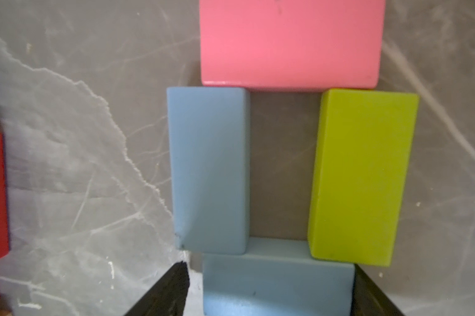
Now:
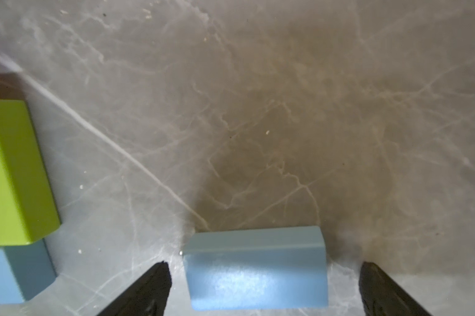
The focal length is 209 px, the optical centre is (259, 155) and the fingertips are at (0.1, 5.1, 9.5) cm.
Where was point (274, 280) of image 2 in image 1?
out of view
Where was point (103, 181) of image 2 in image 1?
[450, 202]
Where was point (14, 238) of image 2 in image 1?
[375, 258]
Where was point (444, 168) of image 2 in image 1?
out of view
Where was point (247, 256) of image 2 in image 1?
out of view
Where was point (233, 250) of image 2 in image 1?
out of view
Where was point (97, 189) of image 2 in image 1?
[437, 210]
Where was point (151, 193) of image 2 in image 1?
out of view
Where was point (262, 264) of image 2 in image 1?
out of view
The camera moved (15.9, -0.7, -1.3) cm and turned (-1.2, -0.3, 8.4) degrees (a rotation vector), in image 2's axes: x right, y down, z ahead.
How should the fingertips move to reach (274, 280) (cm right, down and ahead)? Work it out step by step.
Match in image 1: out of view, so can't triangulate
Estimated depth: about 9.0 cm
Right of the camera: about 0.6 cm
Down from the camera: about 5.0 cm
From the fingertips = (right, down, depth) - fingertips = (0.6, 5.0, 9.0) - (0.1, 5.1, 9.5) = (0.5, -0.1, -0.5) cm
Between the fingers? yes
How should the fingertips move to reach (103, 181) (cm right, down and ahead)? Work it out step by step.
Match in image 1: (450, 202)
Lens distortion: small
With the camera's turn undone = (450, 202) rotated by (1.2, 0.3, -8.4) degrees = (456, 169)
Parallax in x = 456 - 103 = 353 px
Pixels from centre = 456 - 259 = 197 px
Depth = (focal length * move right - pixels from centre * move ahead) / parallax = (209 * 15.9 - 197 * (-1.3)) / 353 = (3323.1 - (-256.1)) / 353 = 3579.2 / 353 = 10.1 cm
Right of the camera = (x - centre x) * depth / focal length = (103 - 259) * 10.1 / 209 = -7.5 cm
Down from the camera = (y - centre y) * depth / focal length = (181 - 155) * 10.1 / 209 = 1.3 cm
From the fingertips = (right, down, depth) - fingertips = (-7.5, 1.3, 10.1) - (0.1, 5.1, 9.5) = (-7.6, -3.8, 0.6) cm
Between the fingers? no
